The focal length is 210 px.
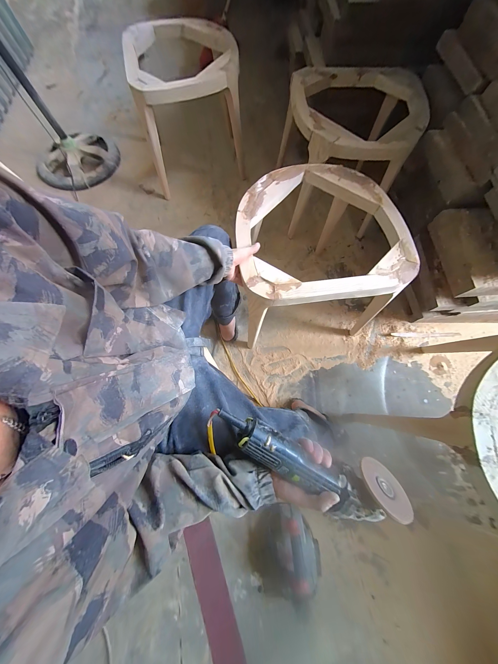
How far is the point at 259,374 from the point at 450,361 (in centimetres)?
87.1

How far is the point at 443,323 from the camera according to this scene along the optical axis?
101.0 centimetres

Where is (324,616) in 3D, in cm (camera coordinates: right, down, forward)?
(25.9, 97.6, 72.2)

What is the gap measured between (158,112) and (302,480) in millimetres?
1790

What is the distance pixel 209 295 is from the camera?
0.562 meters

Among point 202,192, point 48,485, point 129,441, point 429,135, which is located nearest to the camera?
point 48,485

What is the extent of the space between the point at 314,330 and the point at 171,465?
0.829 m

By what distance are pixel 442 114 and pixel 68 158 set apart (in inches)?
71.58

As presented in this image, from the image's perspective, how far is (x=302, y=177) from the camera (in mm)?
721

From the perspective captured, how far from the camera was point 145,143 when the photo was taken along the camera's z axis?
1.296m

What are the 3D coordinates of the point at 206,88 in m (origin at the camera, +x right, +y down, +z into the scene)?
(-0.174, -1.003, 0.868)

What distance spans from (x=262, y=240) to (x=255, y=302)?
84.4 cm

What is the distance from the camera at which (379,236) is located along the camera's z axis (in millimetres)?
1129

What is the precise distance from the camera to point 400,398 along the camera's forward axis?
92.2 centimetres

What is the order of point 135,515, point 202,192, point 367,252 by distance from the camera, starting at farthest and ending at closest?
point 202,192, point 367,252, point 135,515

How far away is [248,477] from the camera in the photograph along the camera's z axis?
35.7 cm

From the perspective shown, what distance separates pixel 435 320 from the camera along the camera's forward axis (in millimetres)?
1026

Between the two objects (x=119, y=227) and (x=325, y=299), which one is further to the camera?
(x=325, y=299)

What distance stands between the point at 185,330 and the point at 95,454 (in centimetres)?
31.1

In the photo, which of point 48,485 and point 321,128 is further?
point 321,128

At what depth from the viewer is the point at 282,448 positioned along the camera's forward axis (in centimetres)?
34.5

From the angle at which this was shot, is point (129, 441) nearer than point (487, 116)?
Yes

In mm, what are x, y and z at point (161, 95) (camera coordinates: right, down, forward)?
(-341, -923, 821)
